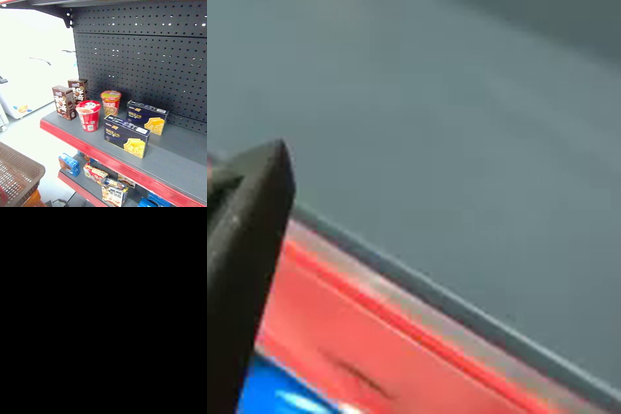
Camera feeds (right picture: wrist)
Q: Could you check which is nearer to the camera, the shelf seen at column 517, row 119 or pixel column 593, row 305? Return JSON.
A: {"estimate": "pixel column 593, row 305"}
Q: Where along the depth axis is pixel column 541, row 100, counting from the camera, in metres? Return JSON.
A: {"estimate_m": 0.295}
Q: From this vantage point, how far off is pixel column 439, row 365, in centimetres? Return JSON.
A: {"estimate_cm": 23.6}
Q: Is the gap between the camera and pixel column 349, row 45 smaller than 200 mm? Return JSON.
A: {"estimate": false}
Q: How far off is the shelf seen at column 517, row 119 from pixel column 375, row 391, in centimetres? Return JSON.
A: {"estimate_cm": 10.0}
